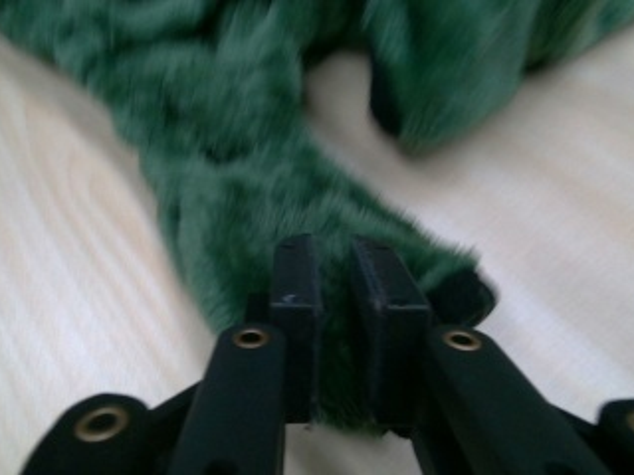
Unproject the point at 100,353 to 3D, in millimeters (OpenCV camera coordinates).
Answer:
(-65, 35, 123)

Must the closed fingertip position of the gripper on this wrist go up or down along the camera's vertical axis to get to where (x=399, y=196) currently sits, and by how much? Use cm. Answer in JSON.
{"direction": "up", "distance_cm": 2.0}

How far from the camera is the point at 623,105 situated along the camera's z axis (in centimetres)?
15.6

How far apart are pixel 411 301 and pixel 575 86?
0.440 feet

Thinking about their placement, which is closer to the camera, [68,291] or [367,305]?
[367,305]

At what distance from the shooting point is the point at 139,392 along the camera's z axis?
119 mm

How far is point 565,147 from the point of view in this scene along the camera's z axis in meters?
0.150

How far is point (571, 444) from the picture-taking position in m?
0.048

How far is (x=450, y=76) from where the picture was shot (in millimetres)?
130

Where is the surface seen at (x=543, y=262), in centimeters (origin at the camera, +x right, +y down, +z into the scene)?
(6.7, 0.7, 13.3)

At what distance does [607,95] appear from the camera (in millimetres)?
159

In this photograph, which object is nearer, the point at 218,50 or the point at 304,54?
the point at 218,50

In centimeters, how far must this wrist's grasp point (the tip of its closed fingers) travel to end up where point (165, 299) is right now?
5.2

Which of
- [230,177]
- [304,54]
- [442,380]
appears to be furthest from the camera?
[304,54]

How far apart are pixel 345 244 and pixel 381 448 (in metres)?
0.047

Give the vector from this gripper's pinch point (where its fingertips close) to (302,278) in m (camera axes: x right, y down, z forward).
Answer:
(-0.004, 0.001, -0.032)

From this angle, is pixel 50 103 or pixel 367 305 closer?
pixel 367 305

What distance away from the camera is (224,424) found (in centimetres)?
4.9

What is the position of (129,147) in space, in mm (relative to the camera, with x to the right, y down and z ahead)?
(-68, -33, 151)

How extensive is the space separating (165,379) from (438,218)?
96 millimetres

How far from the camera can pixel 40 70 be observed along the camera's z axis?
173 mm

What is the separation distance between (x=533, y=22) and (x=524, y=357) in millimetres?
103

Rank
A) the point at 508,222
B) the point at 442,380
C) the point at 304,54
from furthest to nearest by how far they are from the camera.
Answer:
the point at 304,54 → the point at 508,222 → the point at 442,380

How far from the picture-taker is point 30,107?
0.541 ft

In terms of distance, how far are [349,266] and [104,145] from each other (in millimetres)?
113

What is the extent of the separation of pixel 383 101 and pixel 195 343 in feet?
0.309

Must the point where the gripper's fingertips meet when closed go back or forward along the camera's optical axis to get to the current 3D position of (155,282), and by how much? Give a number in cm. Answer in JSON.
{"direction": "forward", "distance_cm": 2.0}
